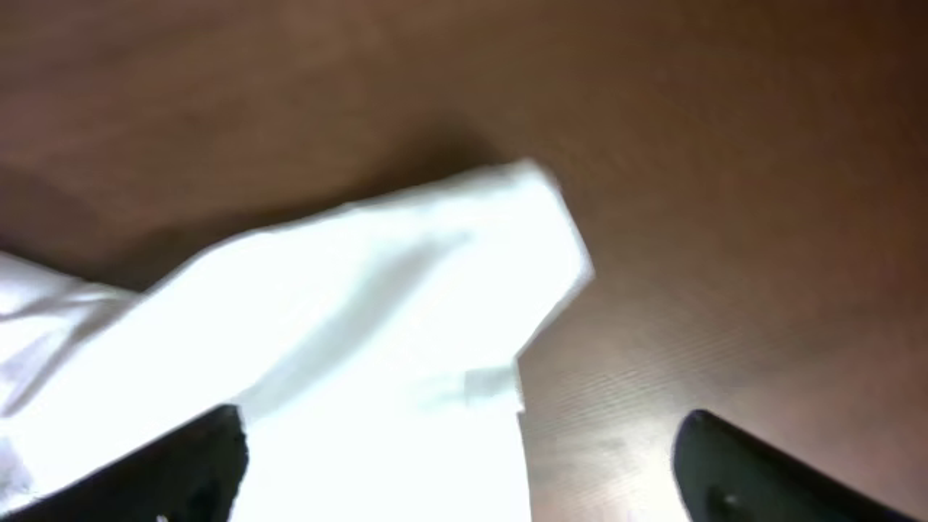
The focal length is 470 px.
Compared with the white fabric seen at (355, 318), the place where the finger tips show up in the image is lower.
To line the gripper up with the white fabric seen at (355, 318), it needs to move 59 mm left.
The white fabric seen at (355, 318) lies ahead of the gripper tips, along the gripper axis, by 153 mm.
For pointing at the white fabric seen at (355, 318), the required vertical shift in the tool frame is down.
